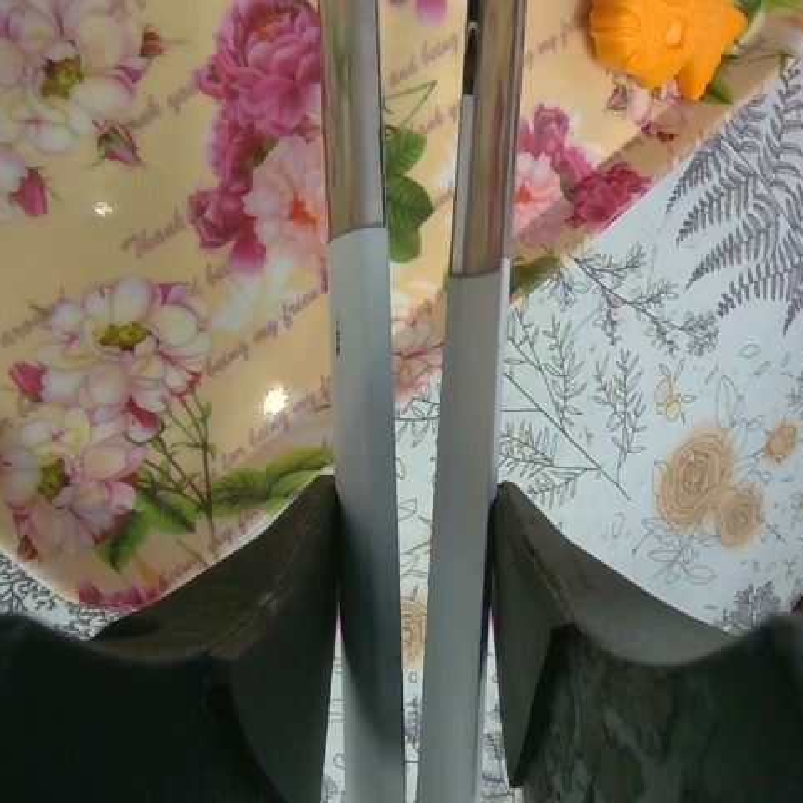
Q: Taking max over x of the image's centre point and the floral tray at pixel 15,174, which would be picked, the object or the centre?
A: the centre
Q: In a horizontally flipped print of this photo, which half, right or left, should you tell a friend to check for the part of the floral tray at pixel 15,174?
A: right
